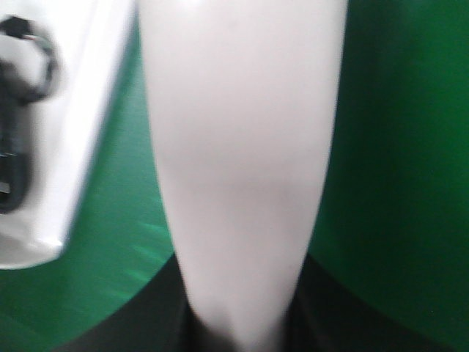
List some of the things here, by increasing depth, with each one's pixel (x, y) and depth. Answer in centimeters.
black plastic part: [325, 317], 7.4 cm
black cable: [35, 92], 20.8 cm

